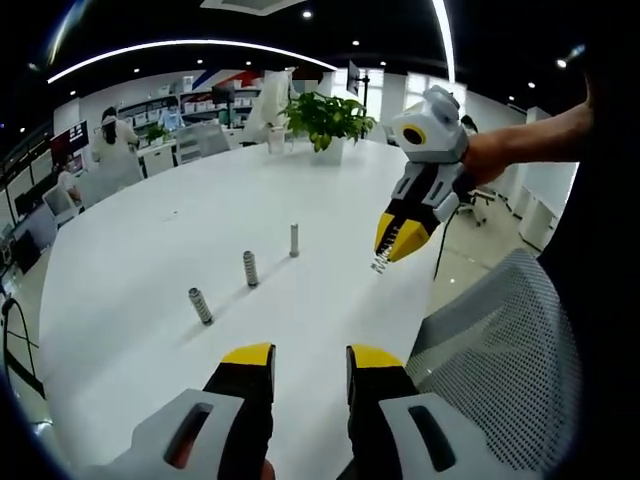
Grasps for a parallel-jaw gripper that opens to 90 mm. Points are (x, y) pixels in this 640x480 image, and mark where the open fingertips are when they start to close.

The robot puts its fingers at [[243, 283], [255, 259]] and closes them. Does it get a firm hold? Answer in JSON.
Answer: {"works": true}

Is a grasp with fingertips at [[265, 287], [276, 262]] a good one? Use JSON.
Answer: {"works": false, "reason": "misses"}

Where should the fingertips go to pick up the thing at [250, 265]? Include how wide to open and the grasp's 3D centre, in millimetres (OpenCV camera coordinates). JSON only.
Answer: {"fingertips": [[243, 282], [258, 260]], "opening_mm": 47, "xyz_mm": [-87, 29, 279]}

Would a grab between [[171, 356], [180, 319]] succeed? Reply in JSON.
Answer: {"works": false, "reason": "misses"}

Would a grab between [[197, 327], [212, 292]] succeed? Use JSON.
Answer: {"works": true}

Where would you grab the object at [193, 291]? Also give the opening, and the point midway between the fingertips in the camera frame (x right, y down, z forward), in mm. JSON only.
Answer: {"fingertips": [[188, 315], [215, 301]], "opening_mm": 39, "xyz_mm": [-135, 70, 221]}

